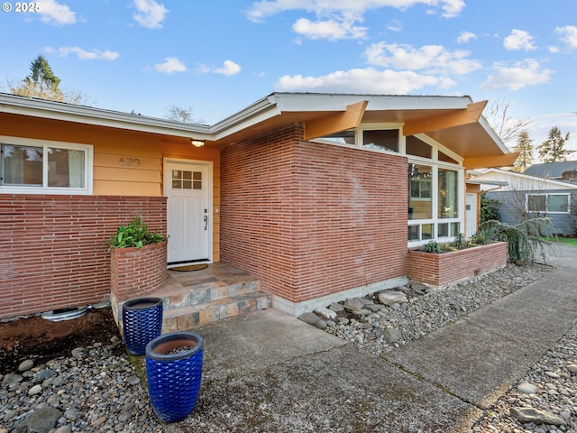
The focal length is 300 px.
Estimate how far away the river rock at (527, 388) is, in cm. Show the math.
Edges: (516, 387), (537, 389)
True size ≈ 18.9 cm
Size in pixels = √((537 - 516)² + (389 - 387)²) = 21 px
Depth = focal length · true size / size in pixels = 300 · 18.9 / 21 = 270.0 cm
